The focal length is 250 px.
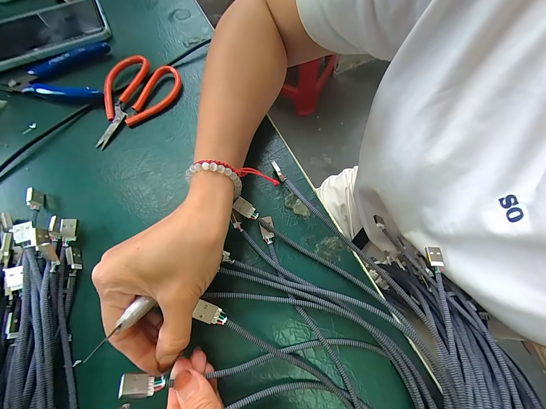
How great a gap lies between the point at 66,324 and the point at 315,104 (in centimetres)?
112.6

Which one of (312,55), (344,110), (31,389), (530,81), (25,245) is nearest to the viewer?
(530,81)

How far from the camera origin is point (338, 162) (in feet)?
3.695

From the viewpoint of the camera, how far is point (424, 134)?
0.202m

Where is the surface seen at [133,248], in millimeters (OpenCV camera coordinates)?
(-84, 27, 154)

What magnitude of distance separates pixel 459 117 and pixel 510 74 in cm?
3.4

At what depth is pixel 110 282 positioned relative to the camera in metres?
0.146

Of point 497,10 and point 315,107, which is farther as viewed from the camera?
point 315,107

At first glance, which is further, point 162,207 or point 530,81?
point 162,207

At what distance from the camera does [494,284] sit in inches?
7.83

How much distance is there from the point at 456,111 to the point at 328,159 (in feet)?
3.138

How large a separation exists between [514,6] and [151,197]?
0.289 m

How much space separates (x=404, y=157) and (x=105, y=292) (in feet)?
0.799

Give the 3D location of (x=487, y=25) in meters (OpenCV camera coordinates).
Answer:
(0.130, -0.109, 0.154)

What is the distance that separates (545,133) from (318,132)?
1032 mm

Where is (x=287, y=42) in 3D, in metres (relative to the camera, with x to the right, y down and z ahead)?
(0.015, -0.163, 0.255)

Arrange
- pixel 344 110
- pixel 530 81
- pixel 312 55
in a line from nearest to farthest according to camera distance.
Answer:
pixel 530 81
pixel 312 55
pixel 344 110

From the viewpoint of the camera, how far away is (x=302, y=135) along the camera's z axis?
112.3 centimetres

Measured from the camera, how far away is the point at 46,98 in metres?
0.283

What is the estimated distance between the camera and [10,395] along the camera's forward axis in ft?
0.568

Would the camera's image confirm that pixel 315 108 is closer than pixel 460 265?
No

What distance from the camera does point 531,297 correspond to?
0.594 ft

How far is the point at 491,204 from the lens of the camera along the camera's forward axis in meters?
0.178
